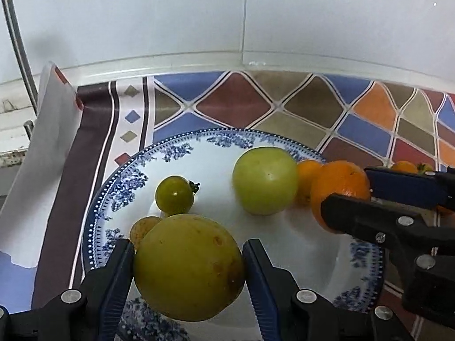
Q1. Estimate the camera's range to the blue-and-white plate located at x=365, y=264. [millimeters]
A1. 154 millimeters

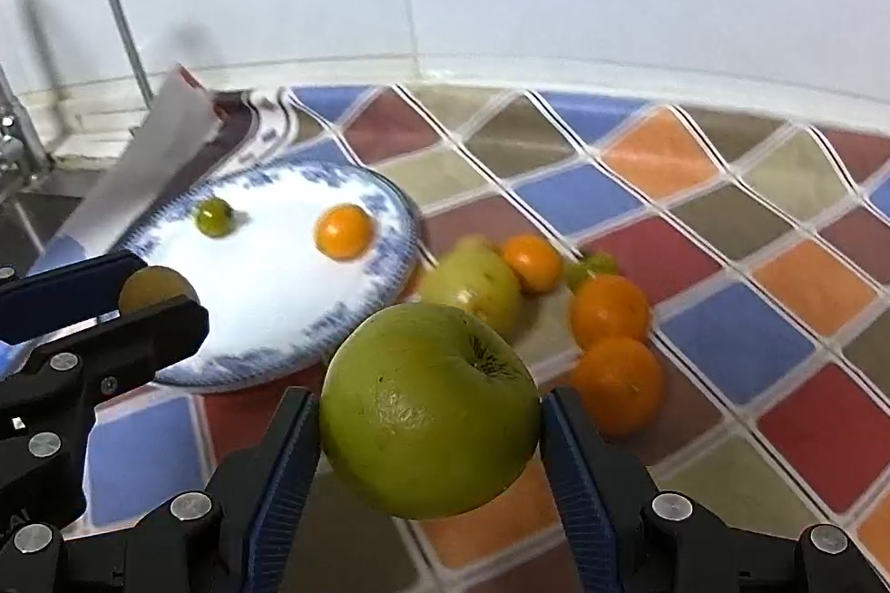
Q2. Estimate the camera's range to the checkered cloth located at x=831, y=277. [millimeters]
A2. 284 millimeters

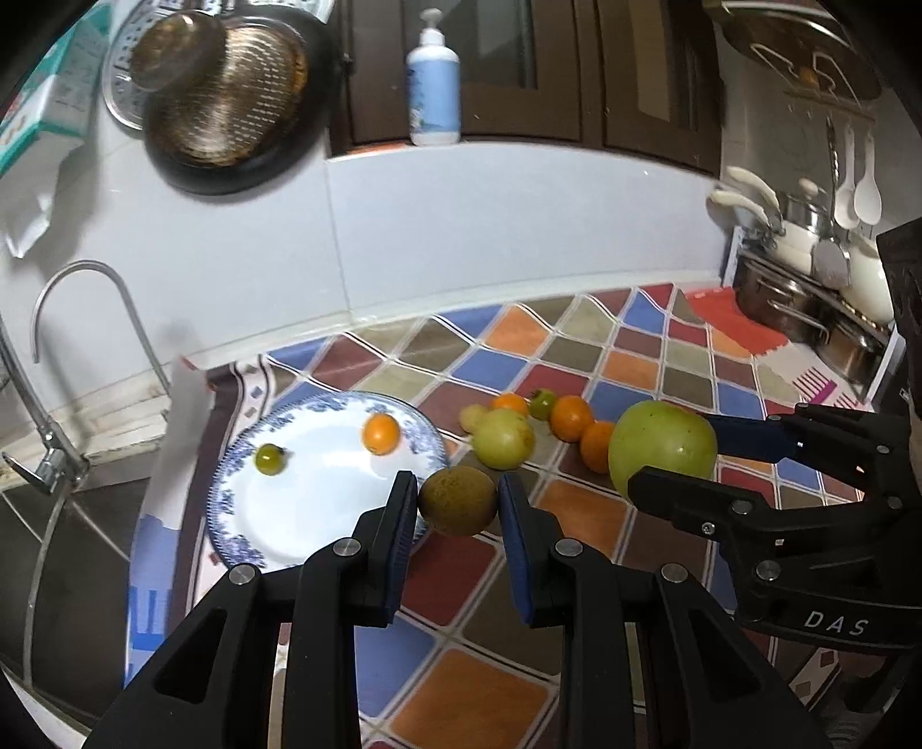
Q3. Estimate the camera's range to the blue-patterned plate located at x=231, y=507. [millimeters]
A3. 248 millimeters

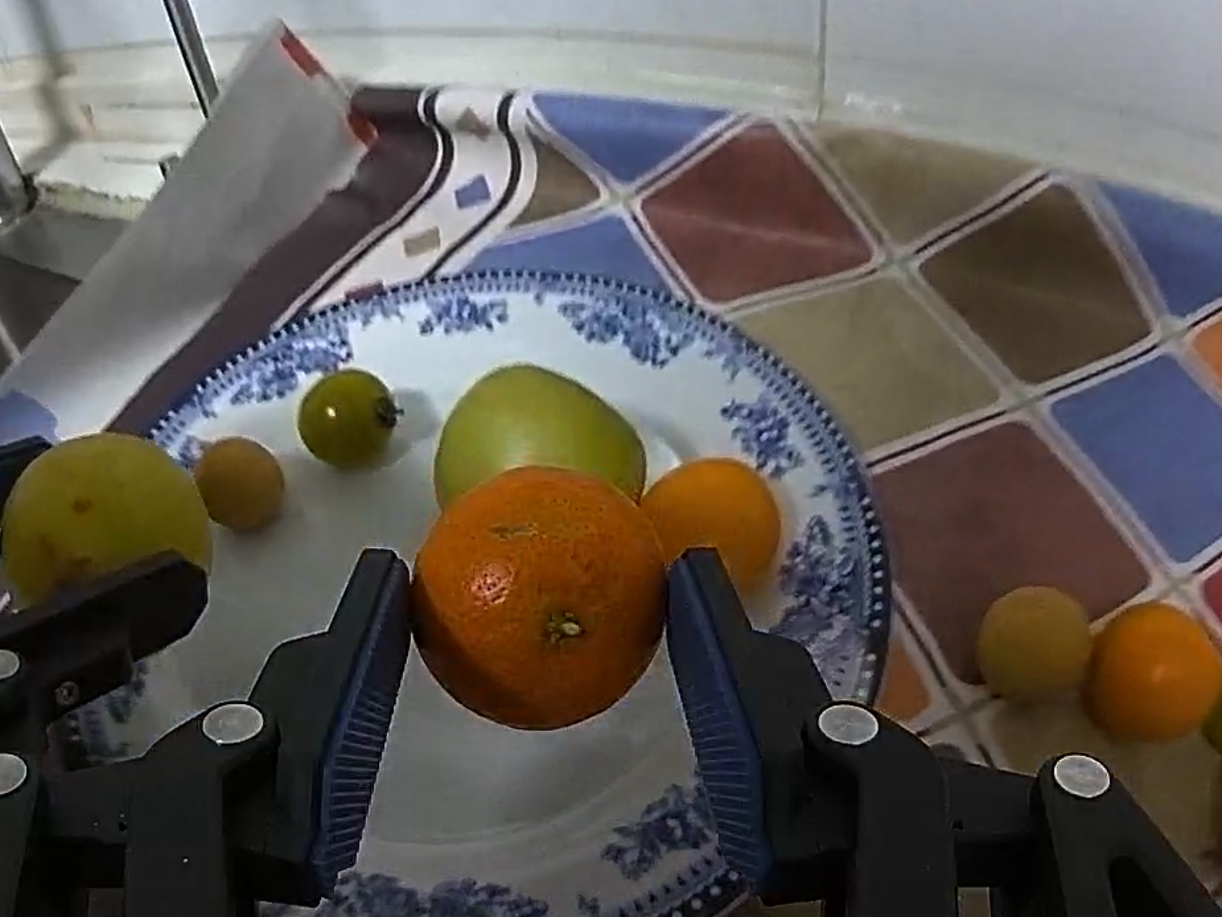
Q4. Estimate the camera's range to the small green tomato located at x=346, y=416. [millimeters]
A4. 225 millimeters

